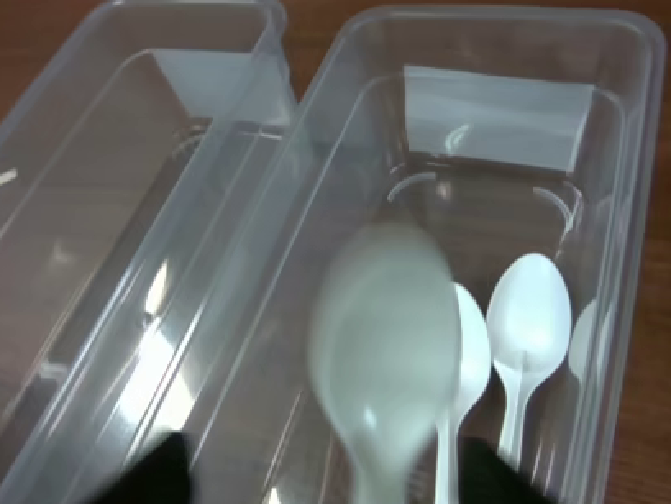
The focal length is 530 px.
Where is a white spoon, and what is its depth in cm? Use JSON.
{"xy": [386, 329], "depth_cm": 23.2}
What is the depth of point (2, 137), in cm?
27.7
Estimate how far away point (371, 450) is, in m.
0.220
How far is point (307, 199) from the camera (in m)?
0.326
